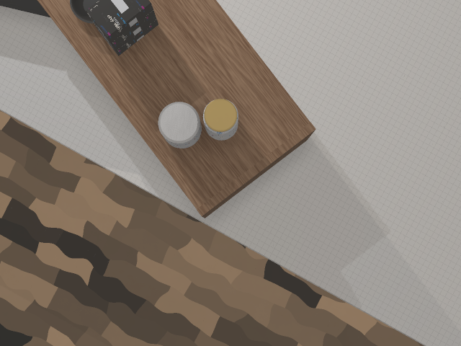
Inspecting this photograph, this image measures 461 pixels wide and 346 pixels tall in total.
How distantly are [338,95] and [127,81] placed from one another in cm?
47.9

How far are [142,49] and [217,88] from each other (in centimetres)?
16.1

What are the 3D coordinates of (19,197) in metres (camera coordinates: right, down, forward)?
(-0.634, 0.073, 2.931)

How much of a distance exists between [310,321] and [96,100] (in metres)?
1.16

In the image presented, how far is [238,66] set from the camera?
1.83 metres

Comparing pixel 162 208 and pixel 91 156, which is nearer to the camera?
pixel 91 156

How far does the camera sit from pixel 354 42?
81.45 inches

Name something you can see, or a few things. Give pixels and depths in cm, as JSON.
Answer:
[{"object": "can", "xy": [180, 125], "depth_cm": 171.8}, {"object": "box", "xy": [122, 21], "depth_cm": 166.6}]

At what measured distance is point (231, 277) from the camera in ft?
9.57

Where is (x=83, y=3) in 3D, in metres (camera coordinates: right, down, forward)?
(-0.278, -0.319, 1.839)

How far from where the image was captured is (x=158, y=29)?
72.43 inches

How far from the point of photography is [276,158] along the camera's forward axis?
1.82m

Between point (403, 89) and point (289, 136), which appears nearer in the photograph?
point (289, 136)

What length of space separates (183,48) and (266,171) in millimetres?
341

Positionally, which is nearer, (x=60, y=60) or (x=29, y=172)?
(x=60, y=60)

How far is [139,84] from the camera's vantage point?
6.014 feet

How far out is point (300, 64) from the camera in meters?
2.07

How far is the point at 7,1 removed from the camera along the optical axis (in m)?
2.01
